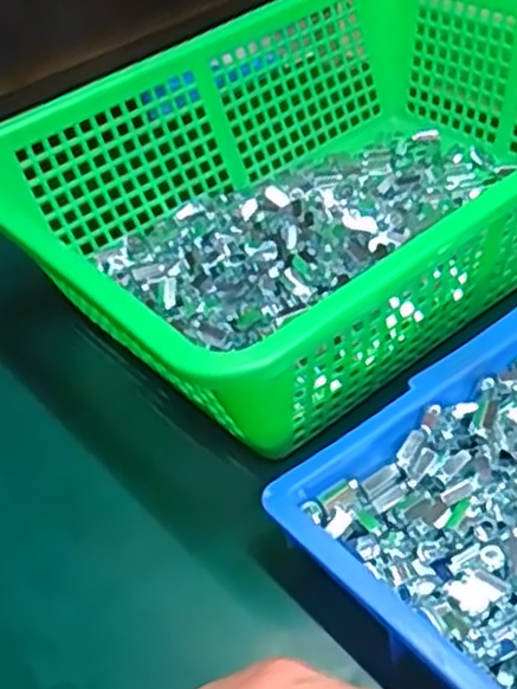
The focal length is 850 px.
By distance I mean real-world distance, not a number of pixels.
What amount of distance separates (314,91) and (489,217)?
30.7 cm

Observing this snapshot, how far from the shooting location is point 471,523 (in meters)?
0.394

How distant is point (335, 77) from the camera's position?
69.8 centimetres

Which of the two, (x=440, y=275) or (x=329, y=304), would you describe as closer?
(x=329, y=304)

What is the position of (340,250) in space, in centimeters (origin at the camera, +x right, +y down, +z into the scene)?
(4.8, -5.3, 50.0)

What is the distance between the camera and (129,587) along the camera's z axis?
0.432m

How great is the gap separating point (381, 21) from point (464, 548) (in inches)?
18.60

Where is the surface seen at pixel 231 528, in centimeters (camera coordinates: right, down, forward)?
(-1.4, 9.6, 44.2)

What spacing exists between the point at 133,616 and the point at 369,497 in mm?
132

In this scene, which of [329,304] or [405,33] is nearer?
[329,304]

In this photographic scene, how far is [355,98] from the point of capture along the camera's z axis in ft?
2.343

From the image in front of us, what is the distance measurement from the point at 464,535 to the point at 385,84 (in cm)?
44.5

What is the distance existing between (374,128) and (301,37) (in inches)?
3.70

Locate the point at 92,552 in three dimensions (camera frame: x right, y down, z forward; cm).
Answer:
(-8.6, 10.9, 45.0)

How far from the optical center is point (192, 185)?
25.70 inches

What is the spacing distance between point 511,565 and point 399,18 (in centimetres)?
48.9

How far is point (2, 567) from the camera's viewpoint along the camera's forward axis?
18.10 inches

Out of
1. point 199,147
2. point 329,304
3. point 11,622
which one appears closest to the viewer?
point 329,304

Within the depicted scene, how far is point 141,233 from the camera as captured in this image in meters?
0.636

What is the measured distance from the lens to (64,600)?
43.4cm

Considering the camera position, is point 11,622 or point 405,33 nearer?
point 11,622

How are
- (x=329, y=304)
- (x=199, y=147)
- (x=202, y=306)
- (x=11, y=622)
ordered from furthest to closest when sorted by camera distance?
1. (x=199, y=147)
2. (x=202, y=306)
3. (x=11, y=622)
4. (x=329, y=304)

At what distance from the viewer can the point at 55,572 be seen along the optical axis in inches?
17.68
